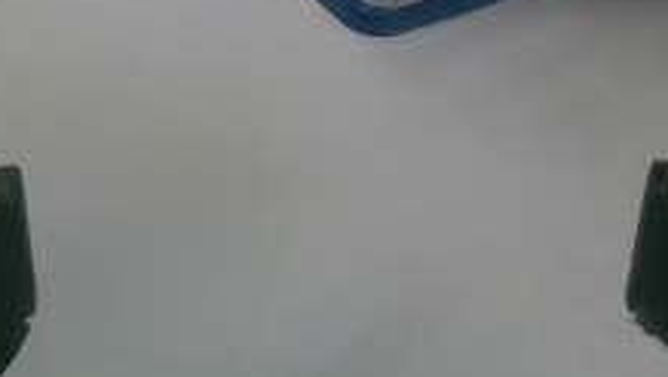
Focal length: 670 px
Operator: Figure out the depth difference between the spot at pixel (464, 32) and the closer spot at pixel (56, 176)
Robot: 82 mm
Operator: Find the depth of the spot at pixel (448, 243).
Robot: 194 mm
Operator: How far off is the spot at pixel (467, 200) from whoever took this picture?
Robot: 207 mm
